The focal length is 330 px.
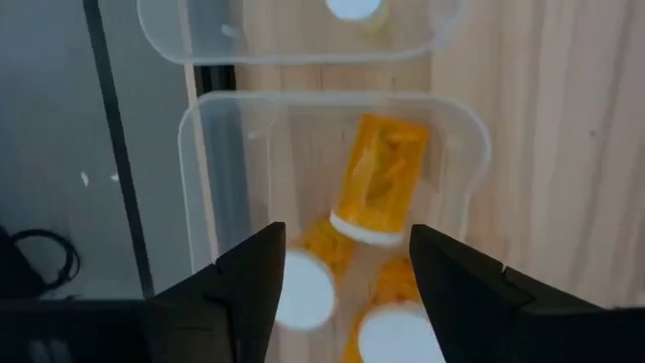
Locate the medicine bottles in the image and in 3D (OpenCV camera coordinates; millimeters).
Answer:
(382, 179), at (29, -2, 166)

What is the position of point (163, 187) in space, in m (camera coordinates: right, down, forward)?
(-0.593, 0.010, 1.196)

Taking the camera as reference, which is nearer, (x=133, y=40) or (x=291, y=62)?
(x=291, y=62)

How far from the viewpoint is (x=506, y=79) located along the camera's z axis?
0.172 meters

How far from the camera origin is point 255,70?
0.681ft

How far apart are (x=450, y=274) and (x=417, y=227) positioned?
0.078ft

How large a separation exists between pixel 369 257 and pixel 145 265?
1367 millimetres

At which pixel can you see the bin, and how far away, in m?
(197, 182), 0.239 m

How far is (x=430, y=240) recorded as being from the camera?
0.091 meters

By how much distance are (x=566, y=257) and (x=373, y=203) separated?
4.75 inches

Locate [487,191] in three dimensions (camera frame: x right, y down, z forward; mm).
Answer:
(94, 4, 188)

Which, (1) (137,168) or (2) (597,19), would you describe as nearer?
(2) (597,19)

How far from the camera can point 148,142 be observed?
116.5cm

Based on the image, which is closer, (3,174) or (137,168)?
(137,168)

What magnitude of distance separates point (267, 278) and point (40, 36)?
1613 millimetres

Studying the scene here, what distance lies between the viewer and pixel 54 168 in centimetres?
132.8

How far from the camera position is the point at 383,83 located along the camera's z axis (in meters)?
0.189

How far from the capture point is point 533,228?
0.186 metres

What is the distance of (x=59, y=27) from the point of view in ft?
3.795
